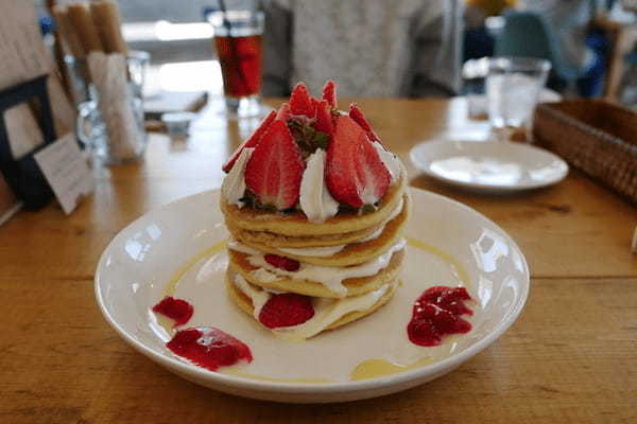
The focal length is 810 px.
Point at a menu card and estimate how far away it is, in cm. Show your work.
Location: (66, 172)
Opposite edges: (55, 141), (76, 205)
Size in pixels = sqrt((76 - 55)**2 + (205 - 141)**2) = 67 px
True size ~ 5.5 cm
Distance from the camera = focal length * true size / size in pixels = 810 * 5.5 / 67 = 66.5 cm
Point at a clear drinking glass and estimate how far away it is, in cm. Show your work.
Location: (514, 90)
Opposite edges: (500, 128), (526, 57)
Size in pixels = sqrt((526 - 500)**2 + (128 - 57)**2) = 76 px
True size ~ 8.2 cm
Distance from the camera = focal length * true size / size in pixels = 810 * 8.2 / 76 = 87.4 cm
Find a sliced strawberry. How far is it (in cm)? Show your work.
Location: (355, 166)
Opposite edges: (340, 117), (365, 204)
Size in pixels = sqrt((365 - 340)**2 + (204 - 117)**2) = 91 px
True size ~ 5.2 cm
Distance from the camera = focal length * true size / size in pixels = 810 * 5.2 / 91 = 46.3 cm
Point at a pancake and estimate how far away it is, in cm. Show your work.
Location: (309, 227)
Opposite edges: (226, 223), (394, 208)
Size in pixels = sqrt((394 - 226)**2 + (223 - 208)**2) = 169 px
True size ~ 9.8 cm
Distance from the camera = focal length * true size / size in pixels = 810 * 9.8 / 169 = 47.0 cm
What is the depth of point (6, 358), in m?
0.465
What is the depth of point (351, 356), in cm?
45.6
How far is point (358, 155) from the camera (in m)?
0.468
